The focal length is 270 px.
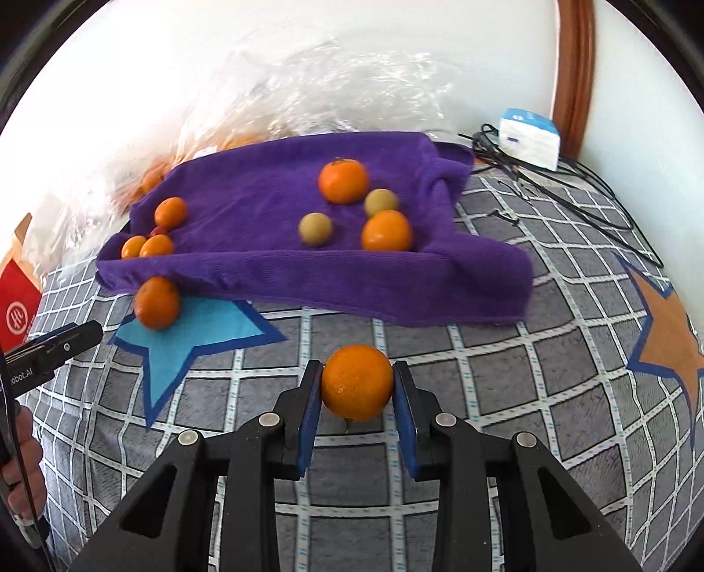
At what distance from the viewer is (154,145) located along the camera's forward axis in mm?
354

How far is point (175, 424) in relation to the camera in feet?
0.396

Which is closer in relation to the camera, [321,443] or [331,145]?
[321,443]

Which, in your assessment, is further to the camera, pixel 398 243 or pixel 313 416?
pixel 398 243

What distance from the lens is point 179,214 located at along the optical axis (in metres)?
0.232

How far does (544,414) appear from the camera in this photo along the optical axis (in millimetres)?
108

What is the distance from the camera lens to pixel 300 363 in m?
0.144

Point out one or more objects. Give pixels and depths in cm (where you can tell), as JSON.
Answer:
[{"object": "red packet", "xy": [18, 304]}, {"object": "grey checked cloth", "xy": [484, 374], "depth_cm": 12.7}]

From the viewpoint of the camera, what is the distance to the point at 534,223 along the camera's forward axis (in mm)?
196

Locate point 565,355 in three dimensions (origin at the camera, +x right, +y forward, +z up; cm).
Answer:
(12.0, 12.0, -3.2)

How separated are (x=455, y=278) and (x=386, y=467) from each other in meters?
0.100

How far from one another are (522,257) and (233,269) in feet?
0.557

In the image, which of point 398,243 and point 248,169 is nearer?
point 398,243

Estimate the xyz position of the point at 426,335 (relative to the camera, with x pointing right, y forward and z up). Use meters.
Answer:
(0.038, 0.146, -0.020)

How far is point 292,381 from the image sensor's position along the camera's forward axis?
137 mm

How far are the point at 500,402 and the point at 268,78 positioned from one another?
46.5cm

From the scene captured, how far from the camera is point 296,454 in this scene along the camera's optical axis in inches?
2.65

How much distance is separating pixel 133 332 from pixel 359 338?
0.184m
